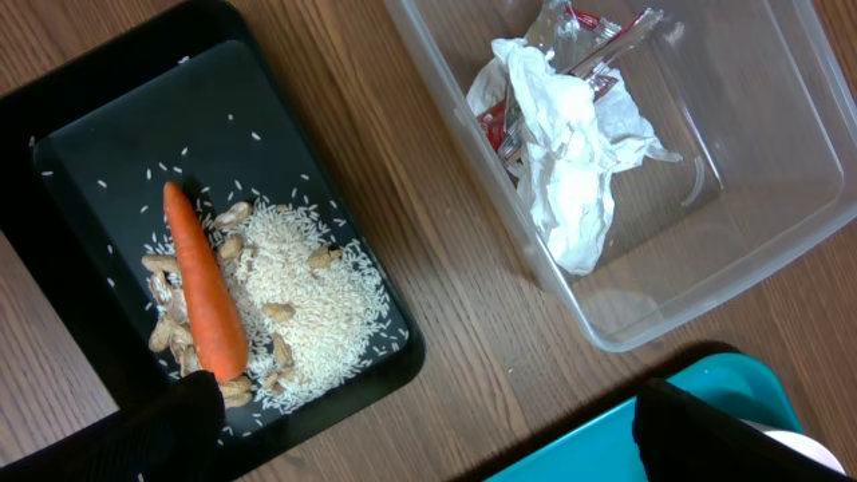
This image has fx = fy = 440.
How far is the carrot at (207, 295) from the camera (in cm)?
29.1
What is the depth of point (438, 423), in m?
0.324
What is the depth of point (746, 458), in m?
0.064
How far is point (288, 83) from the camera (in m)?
0.300
